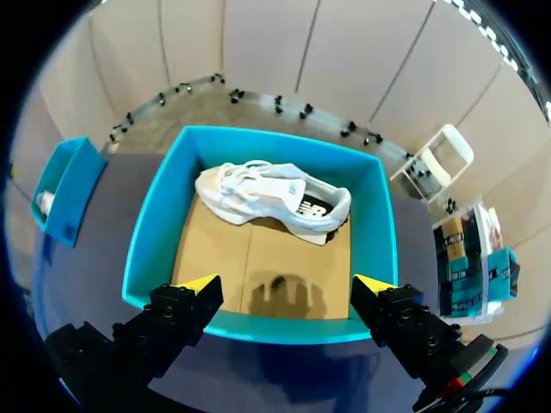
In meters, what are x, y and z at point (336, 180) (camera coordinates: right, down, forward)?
(0.106, -0.068, 0.378)

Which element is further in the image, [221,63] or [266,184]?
[221,63]

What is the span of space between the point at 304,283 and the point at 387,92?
1.74m

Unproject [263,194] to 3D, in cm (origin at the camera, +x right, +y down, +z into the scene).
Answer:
(-3.7, -2.7, 27.5)

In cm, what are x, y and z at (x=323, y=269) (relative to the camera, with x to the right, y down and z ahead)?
(7.0, 11.4, 33.8)

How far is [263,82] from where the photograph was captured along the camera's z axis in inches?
61.90

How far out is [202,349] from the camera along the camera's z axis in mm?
240

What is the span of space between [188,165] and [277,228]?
0.718 feet

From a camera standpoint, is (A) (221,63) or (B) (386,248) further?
(A) (221,63)

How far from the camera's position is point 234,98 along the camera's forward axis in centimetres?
164.3

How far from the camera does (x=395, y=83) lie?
3.549ft

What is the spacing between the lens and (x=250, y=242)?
0.34 m

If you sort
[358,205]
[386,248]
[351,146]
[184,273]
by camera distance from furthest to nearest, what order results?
[351,146] → [358,205] → [184,273] → [386,248]

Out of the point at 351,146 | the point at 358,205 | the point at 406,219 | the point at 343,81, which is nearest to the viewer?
the point at 358,205

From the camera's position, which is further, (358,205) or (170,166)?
(358,205)

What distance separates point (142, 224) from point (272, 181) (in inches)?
8.46

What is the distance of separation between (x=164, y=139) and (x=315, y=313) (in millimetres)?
1875

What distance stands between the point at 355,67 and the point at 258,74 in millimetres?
983

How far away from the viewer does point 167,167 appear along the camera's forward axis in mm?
238

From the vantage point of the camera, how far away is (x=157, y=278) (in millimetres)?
233

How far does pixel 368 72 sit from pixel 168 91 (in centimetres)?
241.0

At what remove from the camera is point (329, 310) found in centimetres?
30.5

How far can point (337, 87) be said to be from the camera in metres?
1.38
